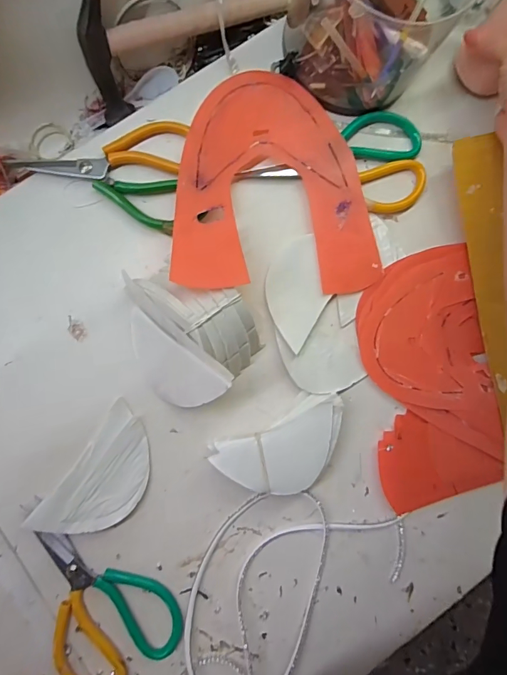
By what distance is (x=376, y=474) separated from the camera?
422 mm

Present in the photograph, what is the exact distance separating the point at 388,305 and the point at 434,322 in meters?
0.052

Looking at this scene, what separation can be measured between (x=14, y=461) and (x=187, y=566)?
19.6cm

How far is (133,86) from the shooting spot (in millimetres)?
436

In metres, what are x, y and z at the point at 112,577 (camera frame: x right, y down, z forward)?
(-0.136, 0.231, 0.382)

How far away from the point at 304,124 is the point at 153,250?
0.199 m

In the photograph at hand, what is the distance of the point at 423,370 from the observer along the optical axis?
0.419m

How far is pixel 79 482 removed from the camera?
37.6 cm

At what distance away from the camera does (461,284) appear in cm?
42.3

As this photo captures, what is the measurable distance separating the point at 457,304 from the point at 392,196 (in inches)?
5.16

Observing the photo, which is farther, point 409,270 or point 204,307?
point 409,270

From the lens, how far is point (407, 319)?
0.416 m

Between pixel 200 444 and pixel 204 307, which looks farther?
pixel 200 444

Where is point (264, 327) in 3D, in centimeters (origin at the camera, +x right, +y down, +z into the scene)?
(1.1, -1.0, 41.1)

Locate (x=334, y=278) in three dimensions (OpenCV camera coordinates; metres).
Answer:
(0.081, -0.060, 0.413)

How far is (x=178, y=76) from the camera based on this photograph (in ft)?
1.422

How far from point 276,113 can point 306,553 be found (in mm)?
447

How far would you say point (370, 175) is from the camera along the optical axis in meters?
0.429

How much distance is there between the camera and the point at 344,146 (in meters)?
0.415

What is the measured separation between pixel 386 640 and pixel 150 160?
0.544 m
